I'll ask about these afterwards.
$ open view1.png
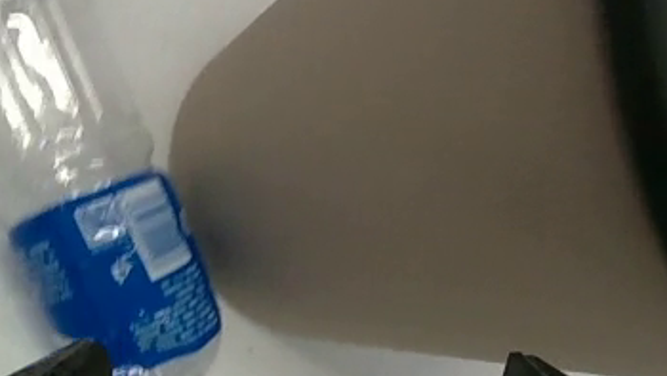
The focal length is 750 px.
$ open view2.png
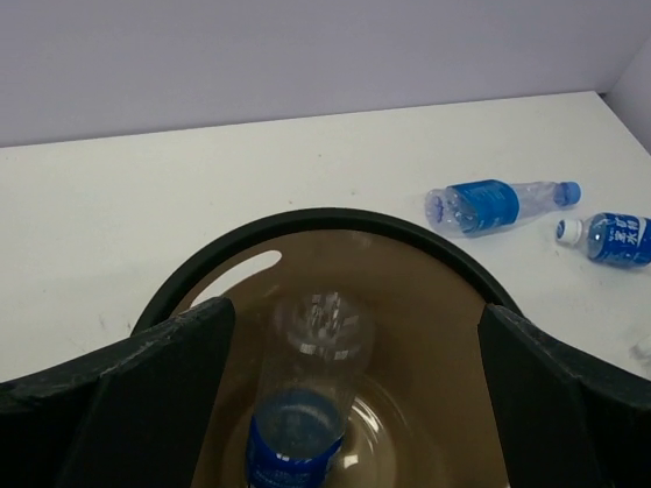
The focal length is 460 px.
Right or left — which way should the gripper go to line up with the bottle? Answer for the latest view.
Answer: right
